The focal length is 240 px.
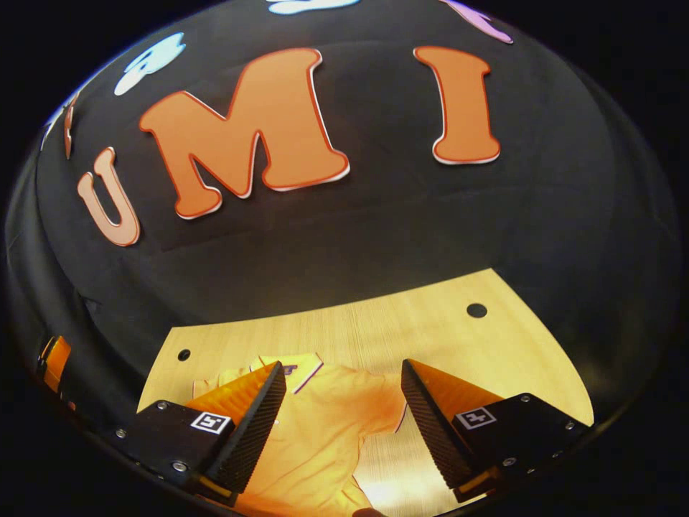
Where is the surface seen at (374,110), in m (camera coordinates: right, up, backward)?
(0.050, 0.270, -0.296)

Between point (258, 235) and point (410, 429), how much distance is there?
515 mm

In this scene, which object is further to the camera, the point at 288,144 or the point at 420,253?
the point at 420,253

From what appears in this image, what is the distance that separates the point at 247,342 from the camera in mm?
553

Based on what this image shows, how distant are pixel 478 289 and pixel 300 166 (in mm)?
544

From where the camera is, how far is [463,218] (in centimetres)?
45.2

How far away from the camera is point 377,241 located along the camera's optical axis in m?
0.485

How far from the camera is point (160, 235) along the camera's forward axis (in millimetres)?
413

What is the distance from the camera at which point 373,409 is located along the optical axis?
1.085 feet

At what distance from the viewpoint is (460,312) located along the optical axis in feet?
1.623

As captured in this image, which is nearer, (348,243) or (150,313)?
(348,243)

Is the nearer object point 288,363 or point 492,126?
point 492,126

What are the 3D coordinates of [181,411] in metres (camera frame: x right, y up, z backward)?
(-0.070, -0.074, -0.057)

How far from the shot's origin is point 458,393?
8.7 cm

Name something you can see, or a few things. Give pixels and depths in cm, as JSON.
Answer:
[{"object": "wooden table", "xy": [378, 331], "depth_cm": 51.2}, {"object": "orange polo shirt", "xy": [321, 424], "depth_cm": 31.5}]

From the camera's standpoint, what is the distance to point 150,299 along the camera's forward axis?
21.67 inches

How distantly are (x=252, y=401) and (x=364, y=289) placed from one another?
0.511 meters

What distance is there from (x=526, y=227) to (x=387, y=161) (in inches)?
17.28
